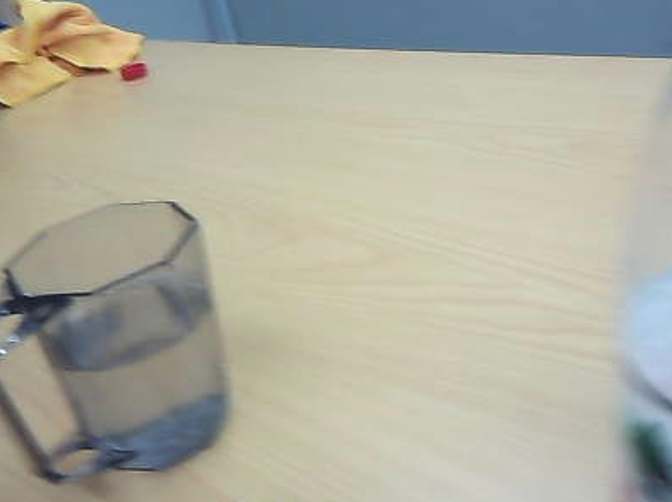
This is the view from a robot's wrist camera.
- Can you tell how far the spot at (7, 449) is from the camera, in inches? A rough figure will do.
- approximately 15 inches
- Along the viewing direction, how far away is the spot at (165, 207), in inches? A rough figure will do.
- approximately 14 inches
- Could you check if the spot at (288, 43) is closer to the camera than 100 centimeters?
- no
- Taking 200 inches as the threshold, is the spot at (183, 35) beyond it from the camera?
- no
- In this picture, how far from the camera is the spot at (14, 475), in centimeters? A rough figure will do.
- approximately 37 centimeters
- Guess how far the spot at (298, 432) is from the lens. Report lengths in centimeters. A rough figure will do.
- approximately 36 centimeters
